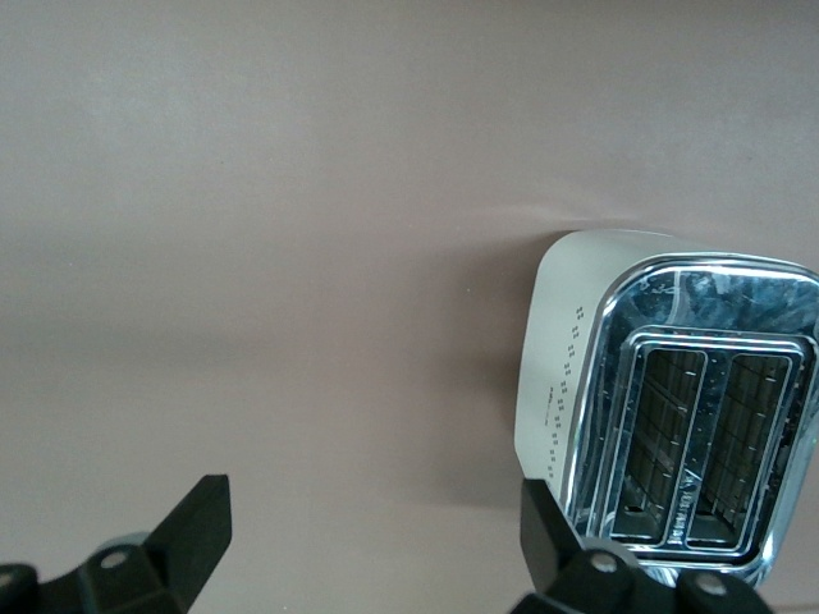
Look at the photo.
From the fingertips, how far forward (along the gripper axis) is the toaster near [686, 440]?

Looks like 14.5 centimeters.

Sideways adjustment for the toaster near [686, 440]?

Just about 18.7 centimeters to the right.

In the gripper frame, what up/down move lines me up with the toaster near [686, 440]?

Go 4.2 centimeters down.

